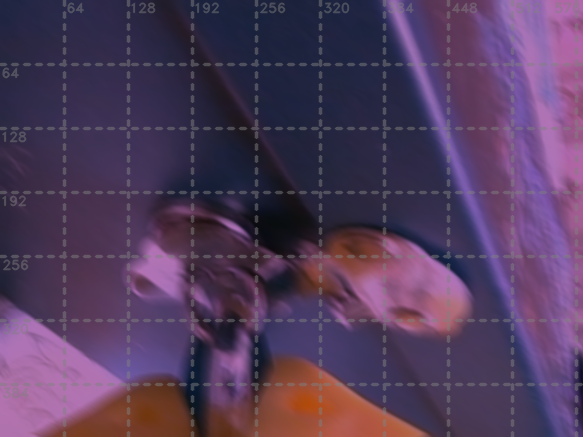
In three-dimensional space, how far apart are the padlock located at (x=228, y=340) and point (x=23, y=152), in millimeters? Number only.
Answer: 30
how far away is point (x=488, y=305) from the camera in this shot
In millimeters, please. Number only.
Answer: 89
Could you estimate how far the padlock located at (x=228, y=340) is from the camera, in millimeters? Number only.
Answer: 81
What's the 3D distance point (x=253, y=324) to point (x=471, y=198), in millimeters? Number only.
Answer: 28
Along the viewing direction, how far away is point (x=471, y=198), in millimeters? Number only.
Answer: 71
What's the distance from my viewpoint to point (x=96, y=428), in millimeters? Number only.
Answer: 77
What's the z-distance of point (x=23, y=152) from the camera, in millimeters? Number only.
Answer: 75
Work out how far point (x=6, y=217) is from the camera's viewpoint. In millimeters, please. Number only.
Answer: 88
